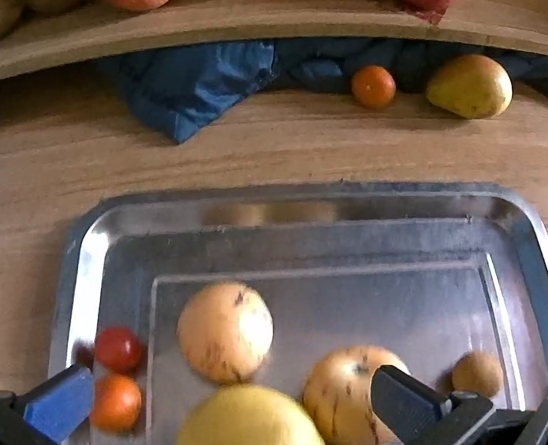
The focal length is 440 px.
what's the real distance the surface at column 98, row 23 to the surface at column 437, row 338
Measure in cm. Just the number. -> 31.7
What's the camera depth reading for the surface at column 533, row 184 (cm)? Just the number. -> 29.4
Point to the small brown fuzzy kiwi, then give the depth in cm. Write unknown for anything that's not in the picture. -> column 477, row 373, 19.7 cm
Point to a yellow-green pear. Write unknown for anything that's not in the picture. -> column 470, row 85
Where in the image do you see an orange cherry tomato, and how far from the camera (in cm)? Write unknown for anything that's not in the picture. -> column 115, row 402, 18.4 cm
What is the distance between the surface at column 420, row 278 and the crumpled dark blue cloth at column 205, row 85, measured point to point (cm)? Just the number. Write unknown for anything that's not in the picture. -> 19.4
